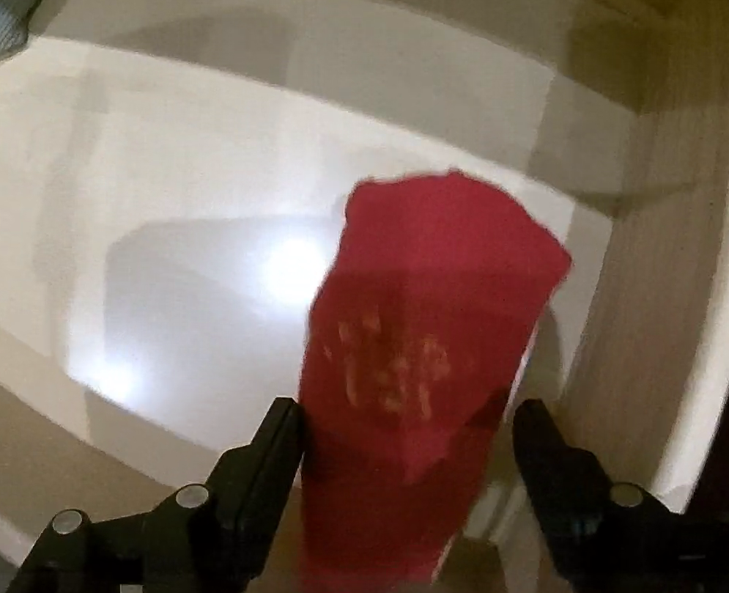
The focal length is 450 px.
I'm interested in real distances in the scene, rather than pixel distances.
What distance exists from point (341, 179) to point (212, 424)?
0.309ft

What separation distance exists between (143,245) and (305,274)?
2.41 inches

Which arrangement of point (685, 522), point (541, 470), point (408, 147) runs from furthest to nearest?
point (408, 147) > point (541, 470) > point (685, 522)

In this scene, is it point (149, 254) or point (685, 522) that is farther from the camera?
point (149, 254)

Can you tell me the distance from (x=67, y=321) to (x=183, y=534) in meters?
0.123

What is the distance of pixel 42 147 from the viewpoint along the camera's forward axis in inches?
5.95

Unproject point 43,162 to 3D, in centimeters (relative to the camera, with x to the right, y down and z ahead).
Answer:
(-13.8, -5.5, 15.1)

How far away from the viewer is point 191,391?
147 millimetres

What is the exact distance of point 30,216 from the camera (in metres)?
0.150

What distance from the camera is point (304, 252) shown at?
5.82 inches

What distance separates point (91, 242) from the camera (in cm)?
14.9

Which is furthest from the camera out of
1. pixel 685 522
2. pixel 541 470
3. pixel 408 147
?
pixel 408 147

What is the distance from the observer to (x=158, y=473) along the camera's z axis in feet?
0.476

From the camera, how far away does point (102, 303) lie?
0.148 m

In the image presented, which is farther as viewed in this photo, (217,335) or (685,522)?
(217,335)

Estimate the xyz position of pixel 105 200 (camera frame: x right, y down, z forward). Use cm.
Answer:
(-9.9, -3.6, 14.9)

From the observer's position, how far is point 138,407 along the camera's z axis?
0.146 metres

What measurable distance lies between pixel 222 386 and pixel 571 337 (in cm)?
12.2

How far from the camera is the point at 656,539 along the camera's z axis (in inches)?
2.06

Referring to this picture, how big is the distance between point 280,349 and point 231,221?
0.152 ft

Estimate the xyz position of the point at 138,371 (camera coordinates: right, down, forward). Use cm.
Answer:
(-8.2, 2.7, 14.7)

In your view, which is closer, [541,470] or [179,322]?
[541,470]

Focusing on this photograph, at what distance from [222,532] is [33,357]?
0.447 ft
